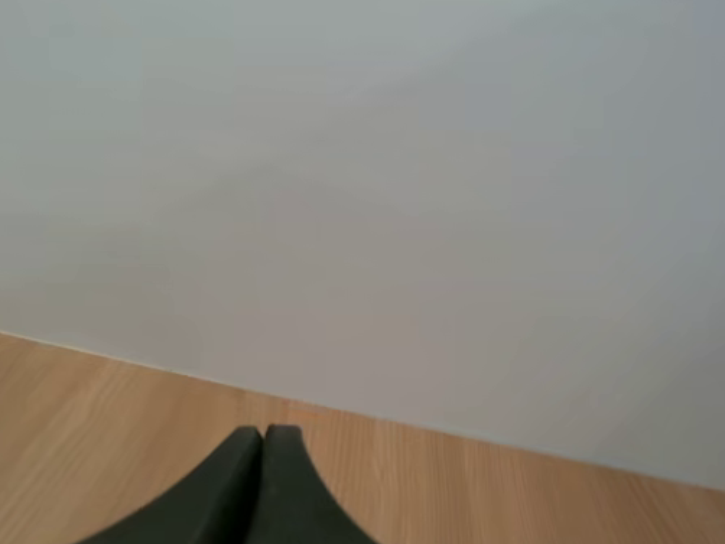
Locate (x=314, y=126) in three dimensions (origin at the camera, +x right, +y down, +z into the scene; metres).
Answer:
(-0.037, -0.108, 0.421)

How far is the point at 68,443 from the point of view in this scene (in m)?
0.414

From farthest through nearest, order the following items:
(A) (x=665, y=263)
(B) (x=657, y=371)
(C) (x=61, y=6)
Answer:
(B) (x=657, y=371), (A) (x=665, y=263), (C) (x=61, y=6)

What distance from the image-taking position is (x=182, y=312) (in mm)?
499

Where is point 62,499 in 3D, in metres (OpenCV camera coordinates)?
(-0.208, 0.159, 0.368)

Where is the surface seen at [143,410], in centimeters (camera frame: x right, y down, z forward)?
(-18.8, 11.9, 46.4)

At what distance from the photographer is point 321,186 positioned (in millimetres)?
440

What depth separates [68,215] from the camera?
0.469 m

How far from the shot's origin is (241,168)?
1.440ft

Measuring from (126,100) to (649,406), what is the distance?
0.502m

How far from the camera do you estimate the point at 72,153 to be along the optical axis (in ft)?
1.458

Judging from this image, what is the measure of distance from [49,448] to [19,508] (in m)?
0.058

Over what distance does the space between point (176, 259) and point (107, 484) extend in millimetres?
190

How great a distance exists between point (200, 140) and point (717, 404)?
484 mm

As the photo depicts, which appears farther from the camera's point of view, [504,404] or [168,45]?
[504,404]

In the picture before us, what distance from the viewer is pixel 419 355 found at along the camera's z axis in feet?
1.621

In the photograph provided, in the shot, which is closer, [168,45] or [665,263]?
[168,45]

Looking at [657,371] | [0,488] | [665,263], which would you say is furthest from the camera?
[657,371]

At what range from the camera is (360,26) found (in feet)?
1.282

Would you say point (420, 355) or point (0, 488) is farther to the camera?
point (420, 355)

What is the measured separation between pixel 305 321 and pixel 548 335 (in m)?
0.206

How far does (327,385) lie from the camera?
516 millimetres

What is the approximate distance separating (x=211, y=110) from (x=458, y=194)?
19.7 cm
